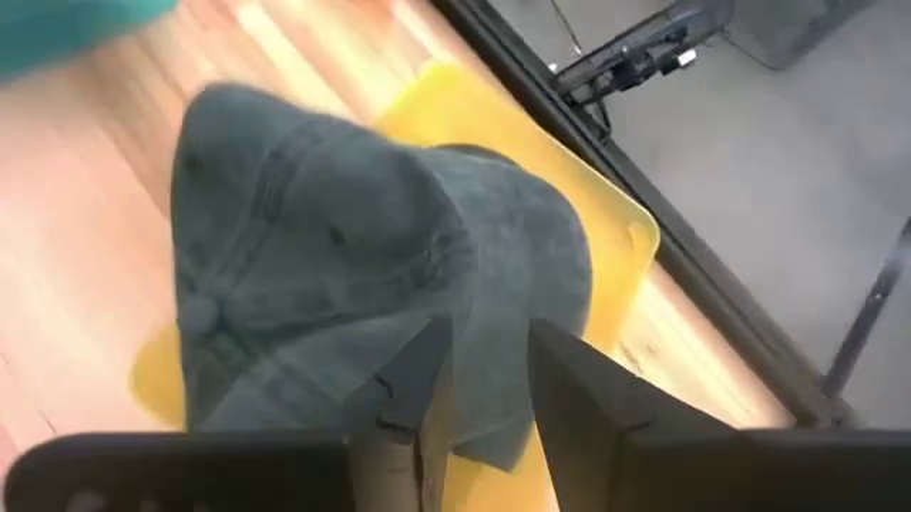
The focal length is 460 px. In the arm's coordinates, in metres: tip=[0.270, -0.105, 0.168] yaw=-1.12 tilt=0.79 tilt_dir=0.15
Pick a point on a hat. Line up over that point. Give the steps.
Hat: at (357, 286)
Spot straight below the gripper: (381, 402)
Gap right in the image ≈ -0.027 m
Gap up in the image ≈ 0.038 m
Image right, in the arm's axes = (cos(yaw), sin(yaw)) = (cos(-1.12), sin(-1.12)) = (0.436, -0.900)
Image up, in the arm's axes = (-sin(yaw), cos(yaw)) = (0.900, 0.436)
Move = gap right × image right + gap up × image up = -0.027 × (0.436, -0.900) + 0.038 × (0.900, 0.436) = (0.022, 0.041) m
Goal = tip + move = (0.270, -0.105) + (0.022, 0.041) = (0.292, -0.064) m
Length of the move = √(0.022² + 0.041²) = 0.047 m
Lined up already (within 0.02 m)? 0.047 ≥ 0.02, so no
